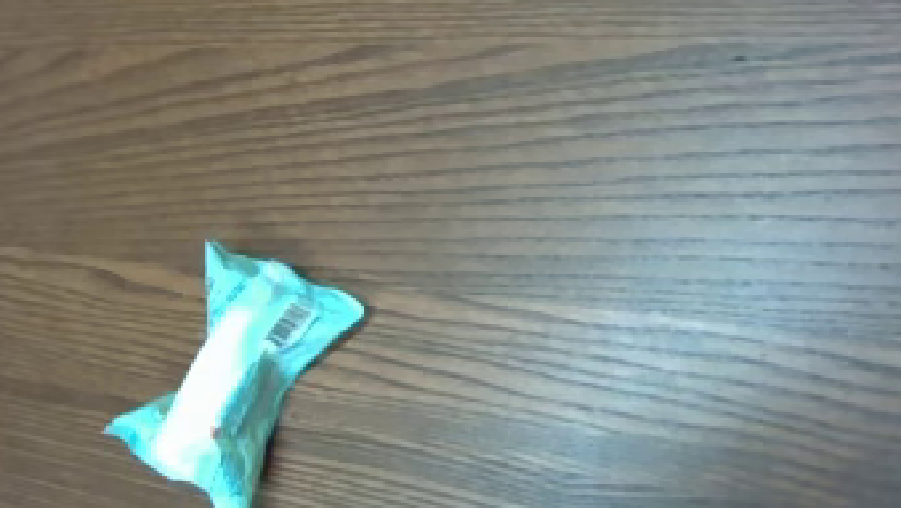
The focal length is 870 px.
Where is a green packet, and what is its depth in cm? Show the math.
Pixel: (200, 429)
Edge pixels: (173, 480), (290, 268)
Size in the image = sqrt((290 - 173)**2 + (480 - 268)**2) = 242 px
Real size ~ 11.0 cm
Distance = focal length * real size / size in the image = 870 * 11.0 / 242 = 39.5 cm
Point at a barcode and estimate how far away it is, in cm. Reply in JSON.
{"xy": [296, 317], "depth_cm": 39.6}
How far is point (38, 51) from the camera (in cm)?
50.8
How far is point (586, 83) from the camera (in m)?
0.392
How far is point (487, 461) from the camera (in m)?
0.389
